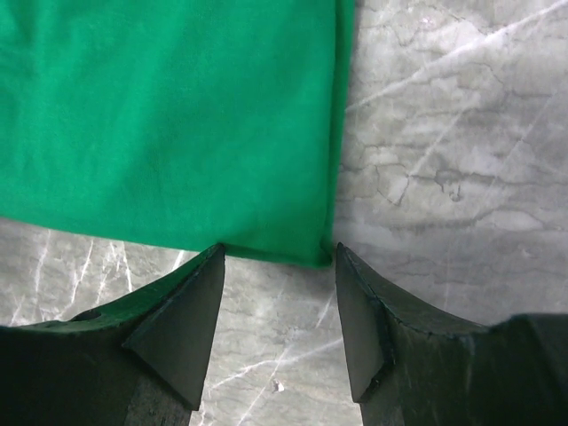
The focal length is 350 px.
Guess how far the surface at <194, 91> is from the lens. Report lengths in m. The camera is 0.131 metres from the surface at <194, 91>.
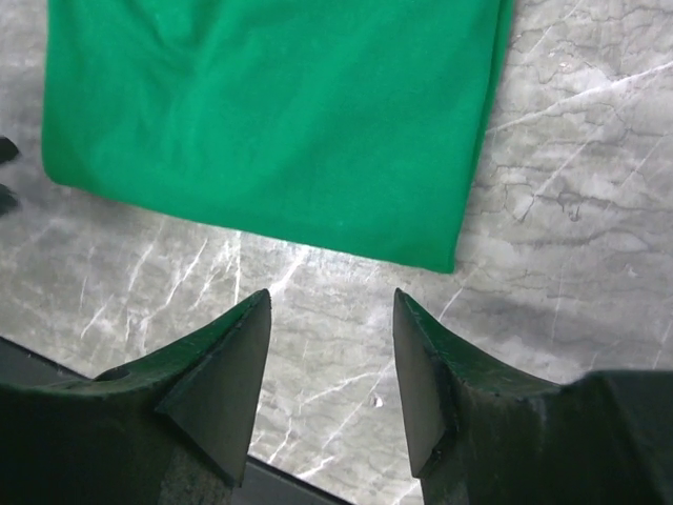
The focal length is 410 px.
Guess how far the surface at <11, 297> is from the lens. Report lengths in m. The camera is 0.308 metres from the surface at <11, 297>.
